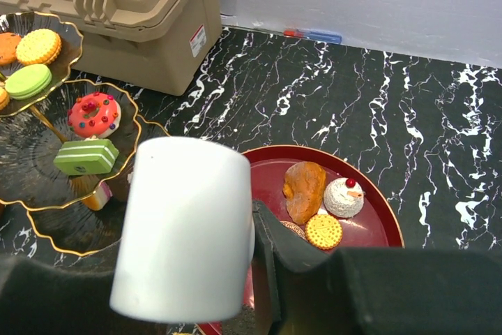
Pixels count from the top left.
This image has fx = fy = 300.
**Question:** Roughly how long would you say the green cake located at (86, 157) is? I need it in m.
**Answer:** 0.073

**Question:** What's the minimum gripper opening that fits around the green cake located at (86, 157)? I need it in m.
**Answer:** 0.041

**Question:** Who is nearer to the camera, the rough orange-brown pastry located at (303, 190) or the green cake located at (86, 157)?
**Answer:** green cake

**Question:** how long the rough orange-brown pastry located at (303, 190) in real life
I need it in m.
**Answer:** 0.094

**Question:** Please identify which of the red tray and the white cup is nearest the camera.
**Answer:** white cup

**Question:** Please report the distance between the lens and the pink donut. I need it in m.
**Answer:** 0.392

